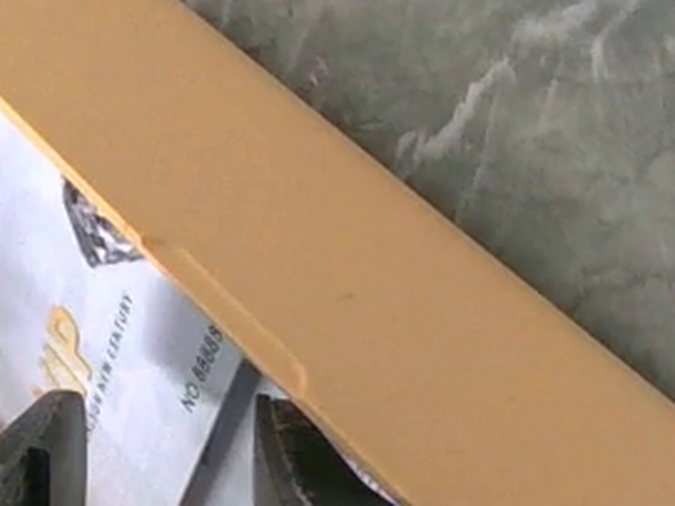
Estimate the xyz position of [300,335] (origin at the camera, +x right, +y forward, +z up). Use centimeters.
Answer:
(-0.4, 11.7, -0.9)

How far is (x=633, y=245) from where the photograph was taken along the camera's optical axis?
130mm

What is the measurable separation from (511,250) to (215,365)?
0.138 ft

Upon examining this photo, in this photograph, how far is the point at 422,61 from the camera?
0.463 ft

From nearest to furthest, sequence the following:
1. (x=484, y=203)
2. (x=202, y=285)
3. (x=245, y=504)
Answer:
(x=202, y=285) < (x=484, y=203) < (x=245, y=504)

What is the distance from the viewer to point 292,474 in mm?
110

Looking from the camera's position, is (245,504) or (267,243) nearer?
(267,243)

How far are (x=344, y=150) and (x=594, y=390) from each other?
1.75 inches

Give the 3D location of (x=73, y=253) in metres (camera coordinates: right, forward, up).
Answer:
(-0.040, 0.161, 0.000)

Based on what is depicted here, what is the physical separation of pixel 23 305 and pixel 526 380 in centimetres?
9.3

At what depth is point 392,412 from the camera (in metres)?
0.113

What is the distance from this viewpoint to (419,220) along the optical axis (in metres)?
0.138

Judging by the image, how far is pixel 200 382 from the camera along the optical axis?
0.495 ft

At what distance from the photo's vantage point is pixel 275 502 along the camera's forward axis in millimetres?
104

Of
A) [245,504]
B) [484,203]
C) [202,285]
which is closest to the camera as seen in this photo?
[202,285]

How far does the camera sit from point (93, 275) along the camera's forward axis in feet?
0.525

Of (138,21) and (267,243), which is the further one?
(138,21)

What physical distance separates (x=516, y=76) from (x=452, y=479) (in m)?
0.051

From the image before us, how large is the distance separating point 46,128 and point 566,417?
6.9 cm

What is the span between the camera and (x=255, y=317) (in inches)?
4.59

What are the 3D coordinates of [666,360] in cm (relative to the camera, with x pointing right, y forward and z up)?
(3.8, 13.2, -1.3)

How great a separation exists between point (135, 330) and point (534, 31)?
0.229 ft

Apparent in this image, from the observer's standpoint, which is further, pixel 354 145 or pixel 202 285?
pixel 354 145
